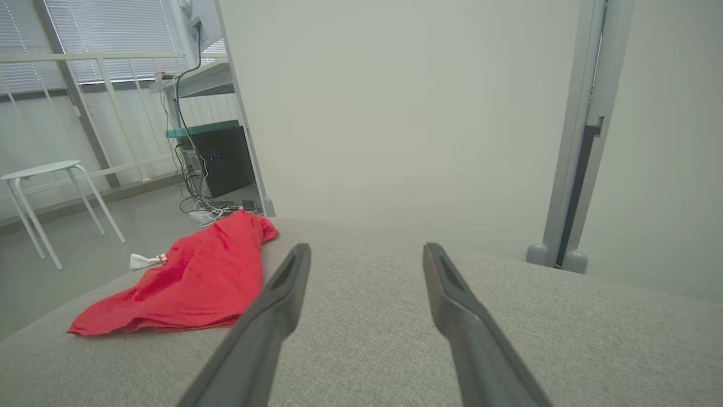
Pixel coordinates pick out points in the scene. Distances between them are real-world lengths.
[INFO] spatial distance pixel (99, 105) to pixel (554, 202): 327 centimetres
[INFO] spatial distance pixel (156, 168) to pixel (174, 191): 45 centimetres
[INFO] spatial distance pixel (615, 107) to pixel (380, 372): 57 centimetres
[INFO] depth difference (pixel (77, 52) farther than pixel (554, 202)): 142 centimetres
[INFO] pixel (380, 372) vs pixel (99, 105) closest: Pixel (380, 372)
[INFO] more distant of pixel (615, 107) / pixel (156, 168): Pixel (156, 168)
